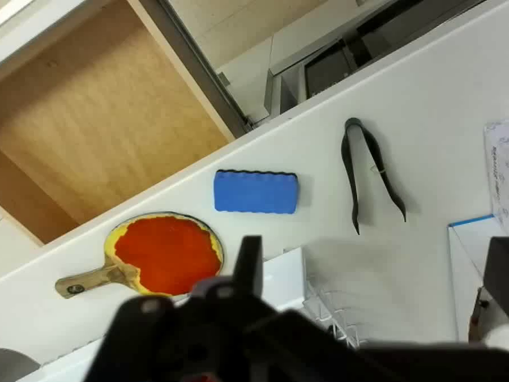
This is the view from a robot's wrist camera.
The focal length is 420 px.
- How long is the sponge near 256,193, measured along its longest visible side? Tell me briefly.
- I'd put the sponge near 256,193 at 11 centimetres.
- The sponge near 256,193 less wide than 9 centimetres? Write 1 for yes and 0 for no.
- 1
